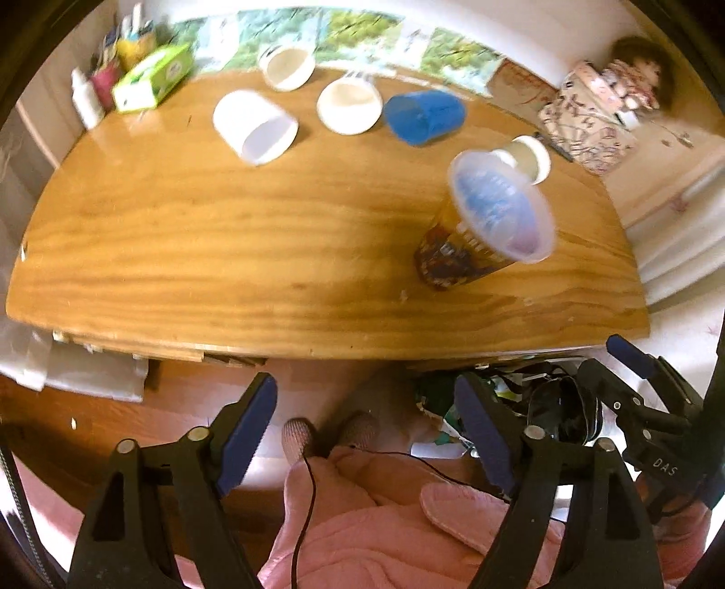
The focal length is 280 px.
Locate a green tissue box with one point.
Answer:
(152, 77)

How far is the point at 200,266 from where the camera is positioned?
0.213 m

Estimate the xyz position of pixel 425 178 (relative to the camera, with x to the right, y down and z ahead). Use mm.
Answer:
(72, -142, 291)

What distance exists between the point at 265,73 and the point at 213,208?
215 mm

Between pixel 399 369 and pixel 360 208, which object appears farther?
pixel 399 369

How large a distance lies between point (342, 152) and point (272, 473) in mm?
960

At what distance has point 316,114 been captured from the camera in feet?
0.959

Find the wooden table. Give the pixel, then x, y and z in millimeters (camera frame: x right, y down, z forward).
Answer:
[227, 254], at (-119, -42, 221)

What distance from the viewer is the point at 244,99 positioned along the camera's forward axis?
0.212 m

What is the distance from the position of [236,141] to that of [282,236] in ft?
0.354

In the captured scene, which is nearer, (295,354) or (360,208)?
(295,354)

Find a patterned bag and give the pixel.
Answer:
(589, 123)

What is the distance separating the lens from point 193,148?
0.804 ft

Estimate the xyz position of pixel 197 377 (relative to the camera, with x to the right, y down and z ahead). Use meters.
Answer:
(-0.561, 0.253, 0.803)

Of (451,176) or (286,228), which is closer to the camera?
(451,176)

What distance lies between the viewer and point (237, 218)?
23.3cm

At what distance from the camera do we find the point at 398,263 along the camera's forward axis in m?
0.252

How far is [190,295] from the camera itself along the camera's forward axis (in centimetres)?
20.5

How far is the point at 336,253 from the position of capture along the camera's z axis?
0.242 m

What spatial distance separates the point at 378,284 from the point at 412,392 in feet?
2.652
